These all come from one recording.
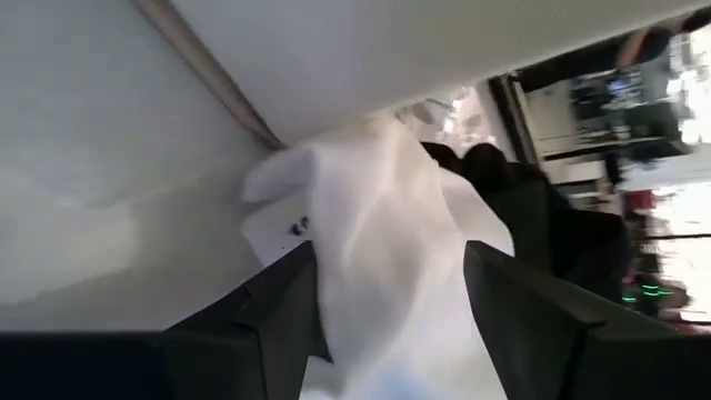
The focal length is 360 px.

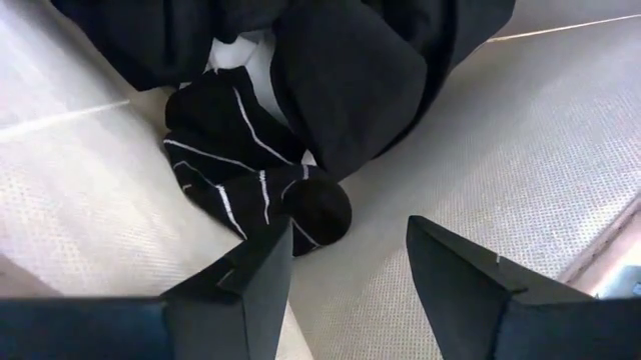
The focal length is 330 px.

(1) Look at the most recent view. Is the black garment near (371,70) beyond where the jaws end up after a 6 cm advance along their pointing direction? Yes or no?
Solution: Yes.
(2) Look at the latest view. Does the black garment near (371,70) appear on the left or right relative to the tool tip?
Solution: Going by the photo, right.
